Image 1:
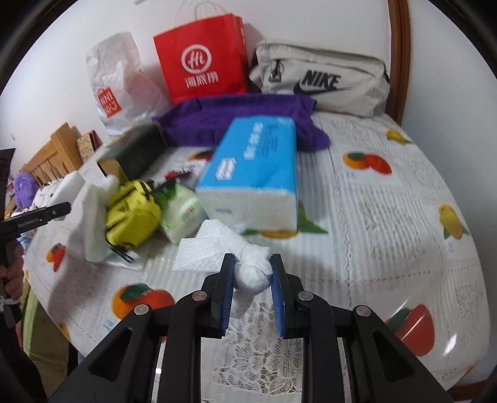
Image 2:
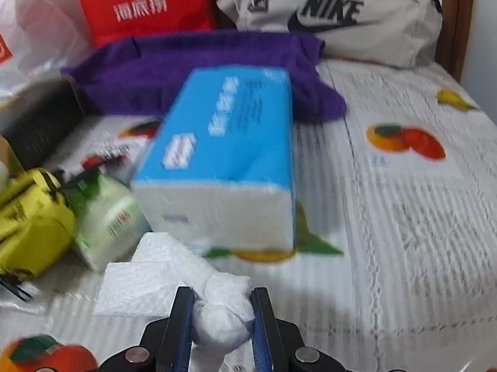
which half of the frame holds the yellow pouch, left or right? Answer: left
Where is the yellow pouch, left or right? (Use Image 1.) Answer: left
